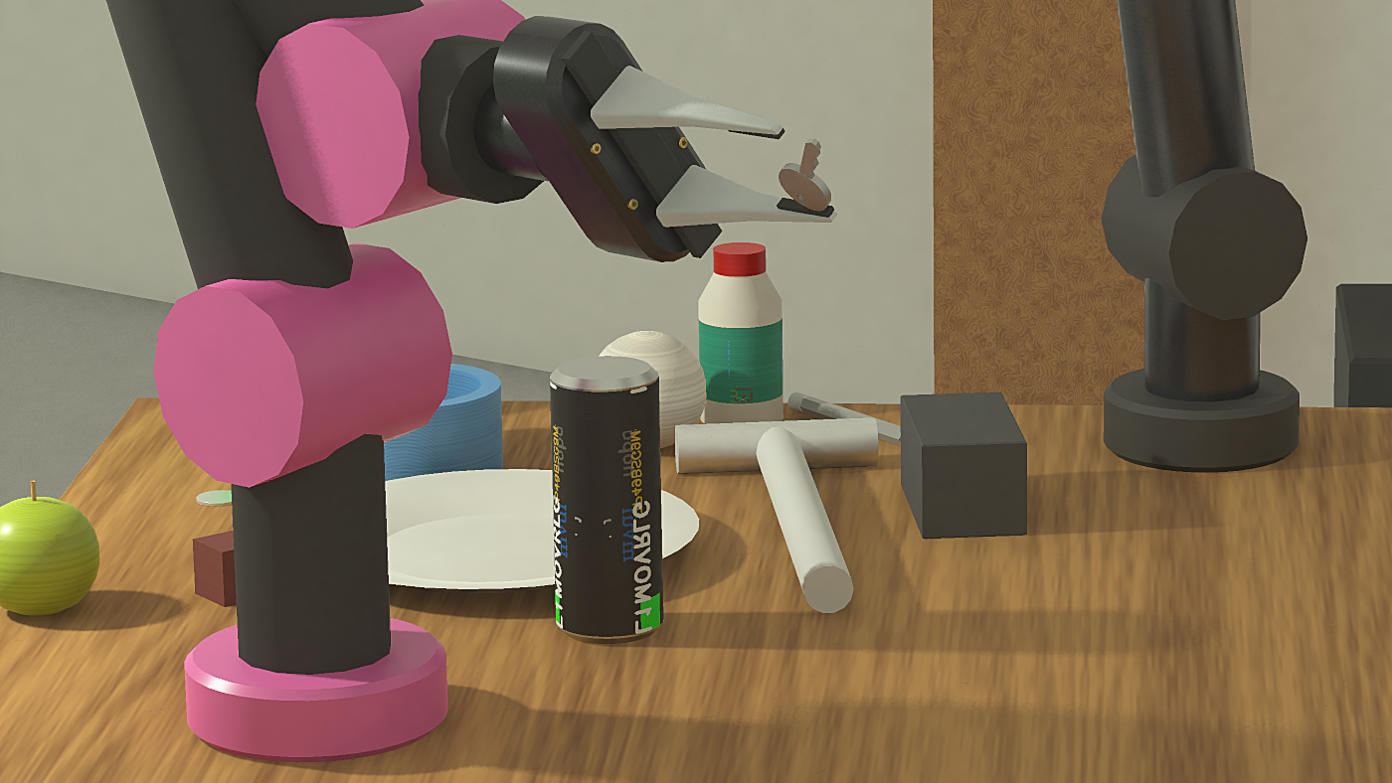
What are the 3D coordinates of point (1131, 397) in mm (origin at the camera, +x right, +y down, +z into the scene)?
(240, 4, 2585)

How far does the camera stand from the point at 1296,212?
2547mm

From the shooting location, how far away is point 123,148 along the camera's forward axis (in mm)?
6775

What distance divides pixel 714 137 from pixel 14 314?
1.199 m

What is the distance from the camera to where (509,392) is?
627.7 cm

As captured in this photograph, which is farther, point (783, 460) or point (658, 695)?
point (783, 460)

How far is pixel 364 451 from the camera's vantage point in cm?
213.4

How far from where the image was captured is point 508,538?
96.66 inches

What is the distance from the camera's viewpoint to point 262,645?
2.152 m

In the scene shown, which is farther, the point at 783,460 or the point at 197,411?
the point at 783,460

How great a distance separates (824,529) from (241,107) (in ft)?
1.439

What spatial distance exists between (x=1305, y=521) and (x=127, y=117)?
14.618 ft

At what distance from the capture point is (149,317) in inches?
264.03

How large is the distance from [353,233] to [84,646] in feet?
13.954

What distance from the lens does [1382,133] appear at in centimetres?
551.4

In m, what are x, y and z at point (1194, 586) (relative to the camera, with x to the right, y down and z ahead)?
(0.252, 0.099, 2.368)

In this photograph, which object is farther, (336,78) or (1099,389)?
(1099,389)
